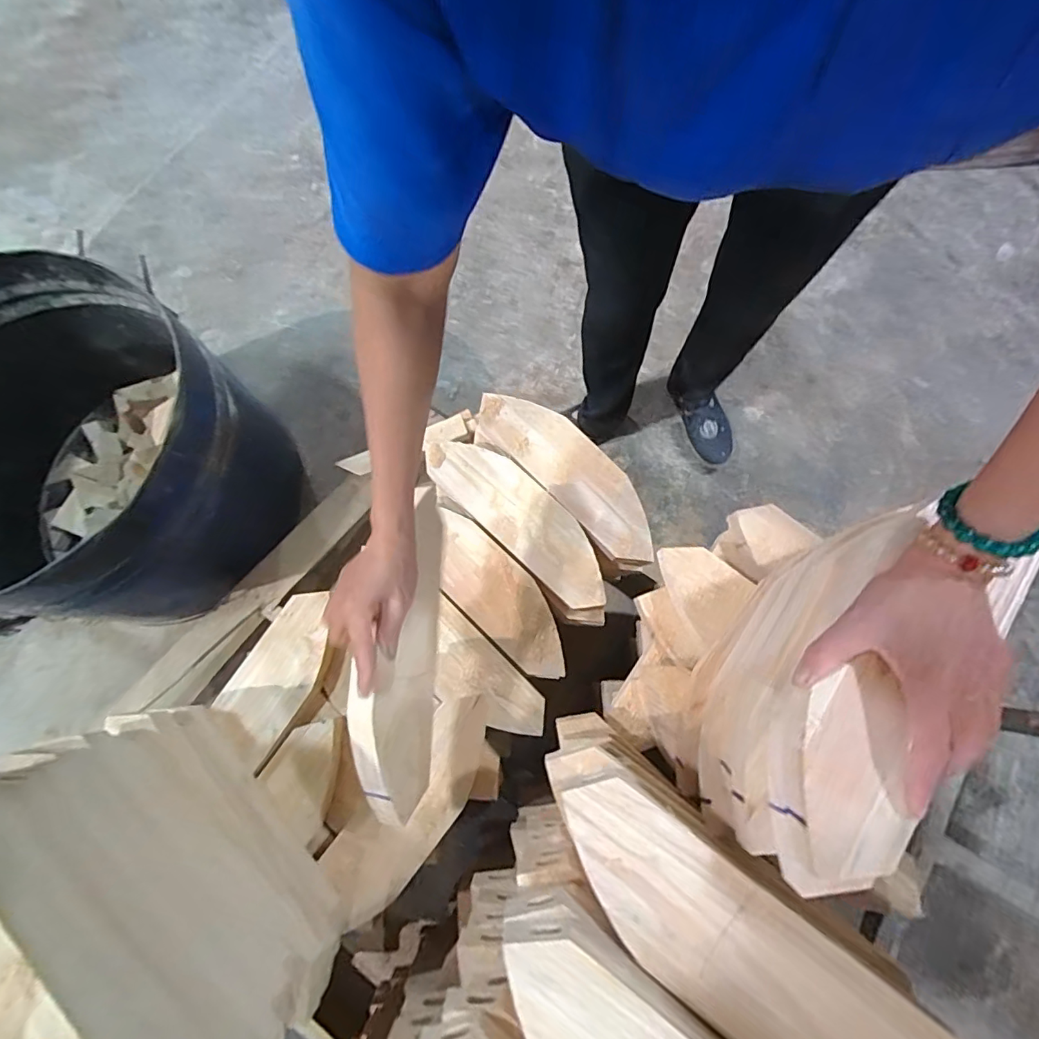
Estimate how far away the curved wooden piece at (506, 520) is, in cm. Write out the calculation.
Endpoints: (431, 445), (603, 615)
Physical size ≈ 33.3 cm
Size in the image = √((603 − 431)² + (615 − 445)²) = 242 px
Focal length ≈ 510 px
Depth = focal length × physical size ÷ size in the image = 510 × 33.3 ÷ 242 = 70.2 cm
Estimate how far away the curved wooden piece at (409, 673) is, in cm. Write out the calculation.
Endpoints: (417, 489), (394, 825)
Physical size ≈ 34.3 cm
Size in the image = √((417 − 394)² + (825 − 489)²) = 337 px
Depth = focal length × physical size ÷ size in the image = 510 × 34.3 ÷ 337 = 51.9 cm
